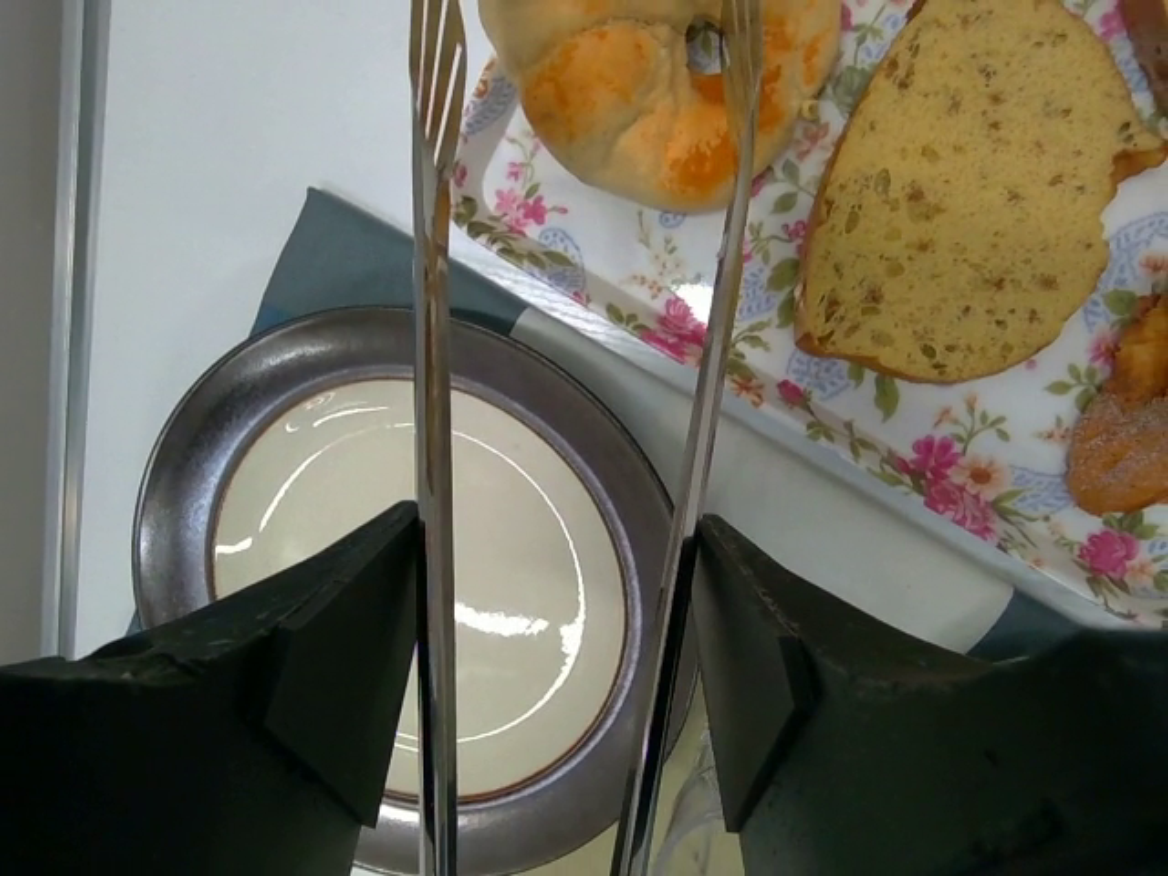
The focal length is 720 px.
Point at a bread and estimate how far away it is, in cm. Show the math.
Pixel: (995, 132)
Endpoints: (848, 131), (1105, 266)
Size in pixels = sqrt((1105 - 848)^2 + (266 - 131)^2) = 290 px
Real size: about 8.2 cm
Depth = focal length * real size / size in pixels = 720 * 8.2 / 290 = 20.4 cm
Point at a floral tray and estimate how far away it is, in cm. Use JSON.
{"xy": [975, 448], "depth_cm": 23.9}
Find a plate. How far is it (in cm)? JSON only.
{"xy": [285, 448], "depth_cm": 27.4}
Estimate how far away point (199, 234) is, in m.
0.288
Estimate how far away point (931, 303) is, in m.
0.213
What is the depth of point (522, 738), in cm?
27.6
